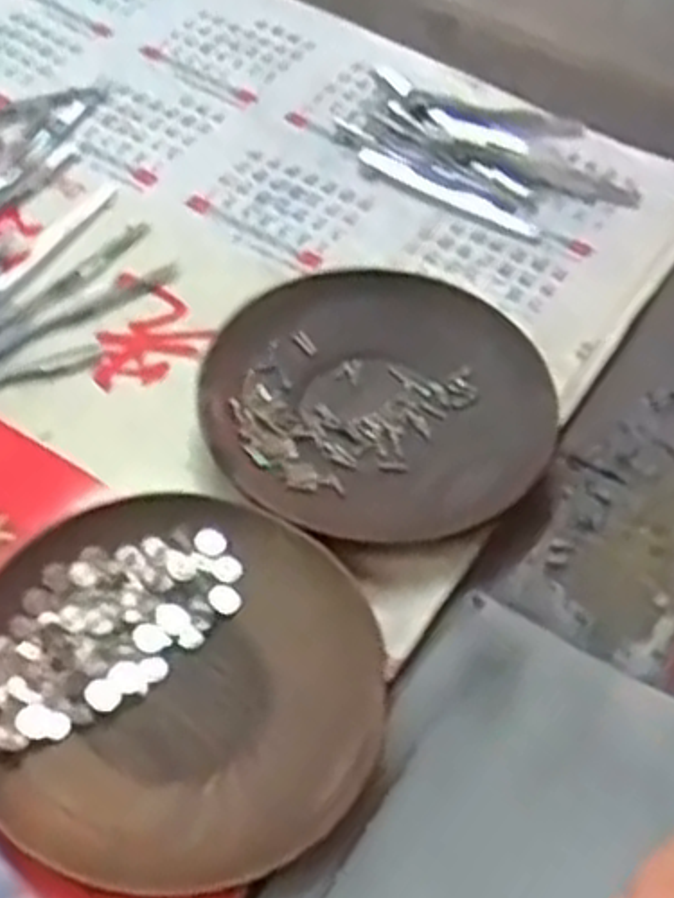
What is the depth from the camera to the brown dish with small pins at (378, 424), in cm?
39.8
